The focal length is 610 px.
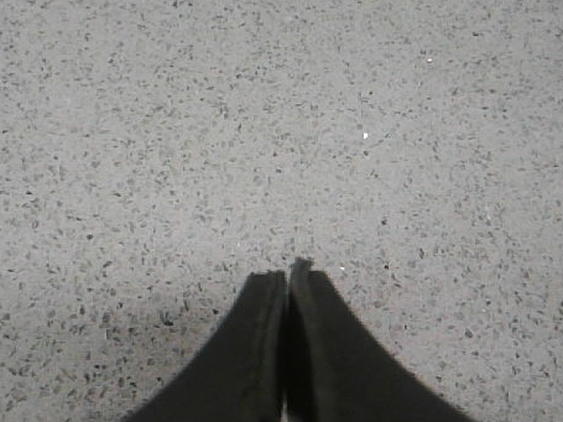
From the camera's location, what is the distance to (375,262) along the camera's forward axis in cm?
25.0

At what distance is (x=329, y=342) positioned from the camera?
0.297 feet

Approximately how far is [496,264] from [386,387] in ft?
0.635

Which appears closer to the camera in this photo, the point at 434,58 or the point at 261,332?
the point at 261,332

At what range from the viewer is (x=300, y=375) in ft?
0.315

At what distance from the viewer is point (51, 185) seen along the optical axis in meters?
0.245

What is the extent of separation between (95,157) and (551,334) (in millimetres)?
198

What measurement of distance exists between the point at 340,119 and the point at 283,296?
171mm

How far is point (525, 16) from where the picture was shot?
1.013ft

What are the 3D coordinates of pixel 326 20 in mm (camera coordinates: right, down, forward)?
(22, -93, 292)

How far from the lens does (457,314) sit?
246mm

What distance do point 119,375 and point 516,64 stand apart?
230 millimetres

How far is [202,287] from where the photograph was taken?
0.778 feet

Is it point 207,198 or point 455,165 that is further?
point 455,165

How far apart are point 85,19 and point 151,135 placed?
0.223 ft

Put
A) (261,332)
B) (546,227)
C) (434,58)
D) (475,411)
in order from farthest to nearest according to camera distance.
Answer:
(434,58)
(546,227)
(475,411)
(261,332)

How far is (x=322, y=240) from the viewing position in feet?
0.821

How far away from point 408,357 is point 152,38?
0.177 metres

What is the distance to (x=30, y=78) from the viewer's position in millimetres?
261

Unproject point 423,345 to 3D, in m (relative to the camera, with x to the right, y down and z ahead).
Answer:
(0.055, 0.052, 0.239)

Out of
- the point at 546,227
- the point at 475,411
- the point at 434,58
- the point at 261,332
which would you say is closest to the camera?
the point at 261,332

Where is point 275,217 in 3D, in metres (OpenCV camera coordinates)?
(-0.003, 0.003, 0.251)

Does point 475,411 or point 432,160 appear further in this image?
point 432,160
